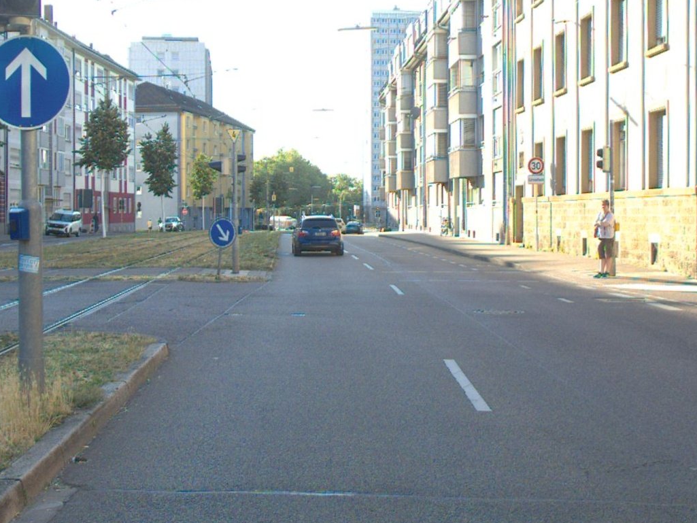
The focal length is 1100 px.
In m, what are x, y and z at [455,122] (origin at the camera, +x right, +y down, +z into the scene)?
(5.40, -6.71, 55.66)

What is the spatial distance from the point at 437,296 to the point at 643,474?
13.5 meters

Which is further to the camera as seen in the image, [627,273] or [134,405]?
[627,273]

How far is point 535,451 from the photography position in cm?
727

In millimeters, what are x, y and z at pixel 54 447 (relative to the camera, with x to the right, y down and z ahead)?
(-1755, 1054, 6550)

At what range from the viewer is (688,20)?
84.7ft

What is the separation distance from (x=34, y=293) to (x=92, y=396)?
1287 cm

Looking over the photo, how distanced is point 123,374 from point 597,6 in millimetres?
26652

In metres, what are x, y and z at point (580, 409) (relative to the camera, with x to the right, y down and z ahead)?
(1.82, 1.11, 8.71)

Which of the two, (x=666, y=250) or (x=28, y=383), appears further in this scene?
(x=666, y=250)

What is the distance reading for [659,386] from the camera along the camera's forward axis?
10.1m

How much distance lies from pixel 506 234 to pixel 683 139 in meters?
20.3

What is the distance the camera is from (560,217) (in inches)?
1483

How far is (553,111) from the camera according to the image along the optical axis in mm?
38721

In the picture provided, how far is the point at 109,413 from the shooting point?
7966 millimetres

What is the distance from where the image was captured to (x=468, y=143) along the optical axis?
53728mm

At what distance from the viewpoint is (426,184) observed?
2904 inches

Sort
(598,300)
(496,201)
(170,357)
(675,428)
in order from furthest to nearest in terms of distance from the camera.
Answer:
1. (496,201)
2. (598,300)
3. (170,357)
4. (675,428)

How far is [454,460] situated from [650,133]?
23.4 m

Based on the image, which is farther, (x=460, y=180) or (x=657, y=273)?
(x=460, y=180)

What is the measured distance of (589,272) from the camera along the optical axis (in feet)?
90.7

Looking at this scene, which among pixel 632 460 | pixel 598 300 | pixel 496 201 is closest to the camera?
pixel 632 460

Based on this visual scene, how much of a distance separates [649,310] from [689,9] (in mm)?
10990
